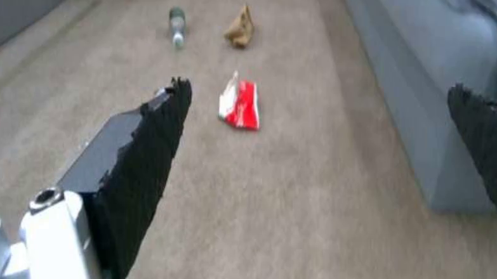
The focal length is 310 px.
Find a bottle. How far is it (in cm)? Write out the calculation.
Location: (177, 14)
Edge pixels: (177, 7), (177, 47)
Size in the image = 47 - 7 = 40 px
True size ~ 14.5 cm
Depth = focal length * true size / size in the image = 310 * 14.5 / 40 = 112.4 cm
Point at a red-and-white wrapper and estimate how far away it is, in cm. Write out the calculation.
Location: (238, 102)
Edge pixels: (219, 100), (257, 100)
Size in the image = 257 - 219 = 38 px
True size ~ 10.1 cm
Depth = focal length * true size / size in the image = 310 * 10.1 / 38 = 82.4 cm
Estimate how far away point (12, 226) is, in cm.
56.1
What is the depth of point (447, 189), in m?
0.574
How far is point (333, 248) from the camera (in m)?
0.546
